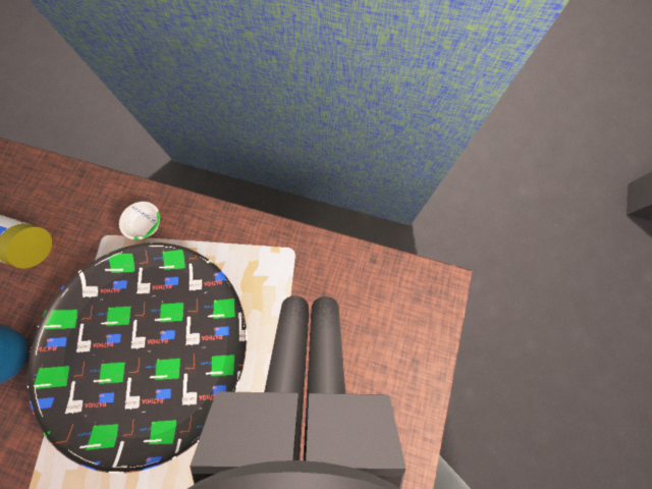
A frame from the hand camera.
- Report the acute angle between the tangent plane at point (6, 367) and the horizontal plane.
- About 78°.
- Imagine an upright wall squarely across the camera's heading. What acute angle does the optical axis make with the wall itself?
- About 16°.
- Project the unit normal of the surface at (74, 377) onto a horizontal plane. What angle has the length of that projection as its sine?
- About 0°.
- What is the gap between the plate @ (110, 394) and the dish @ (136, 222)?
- About 0.009 meters.
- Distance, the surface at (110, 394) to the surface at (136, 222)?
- About 0.206 meters.
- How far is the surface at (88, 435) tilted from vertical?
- About 68°.
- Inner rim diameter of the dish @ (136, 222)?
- About 0.045 meters.
